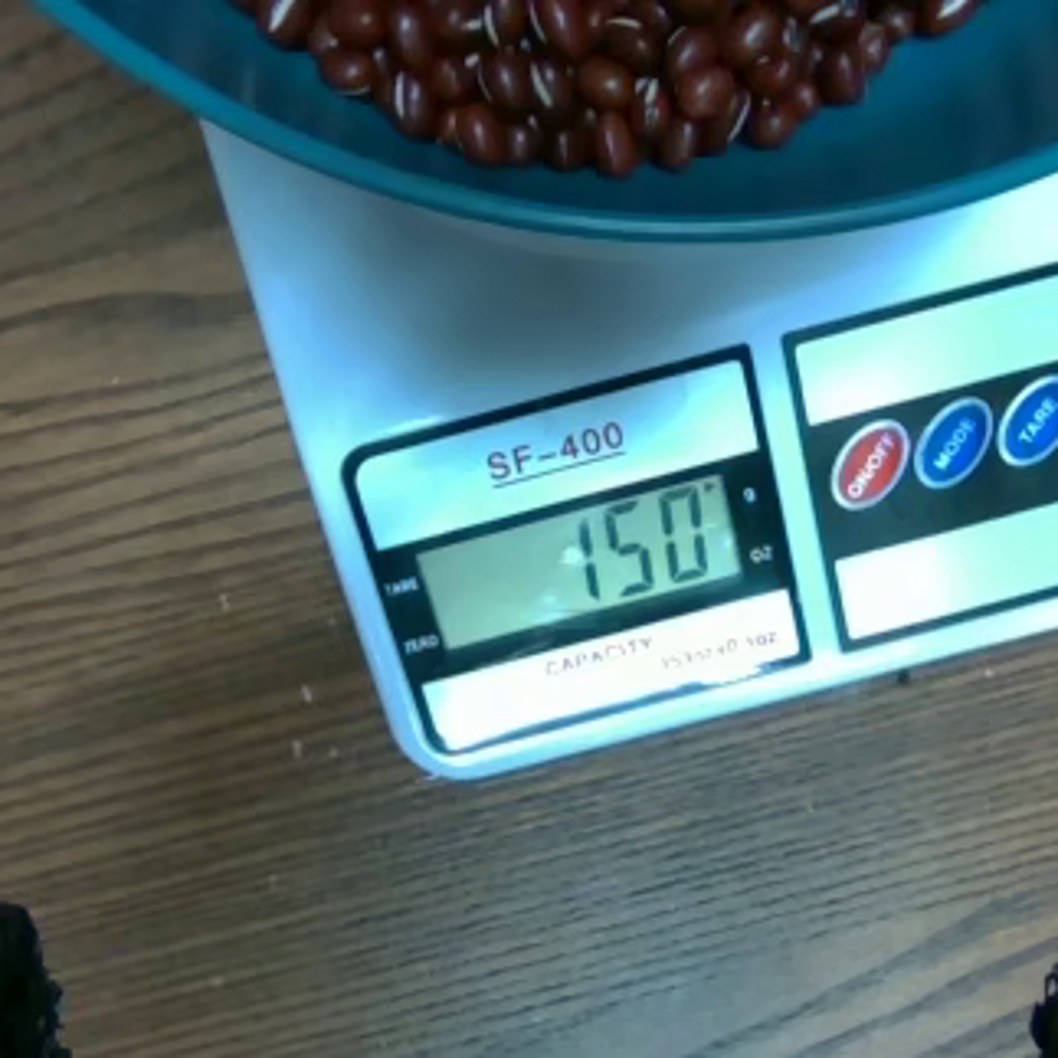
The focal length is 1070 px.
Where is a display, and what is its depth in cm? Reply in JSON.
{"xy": [610, 555], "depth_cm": 18.0}
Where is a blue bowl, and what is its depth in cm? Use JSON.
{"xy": [1033, 54], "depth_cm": 12.1}
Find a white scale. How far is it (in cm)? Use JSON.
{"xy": [718, 476], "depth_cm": 17.6}
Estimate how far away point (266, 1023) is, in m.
0.21
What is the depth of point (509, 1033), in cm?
21.4
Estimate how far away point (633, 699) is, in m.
0.19
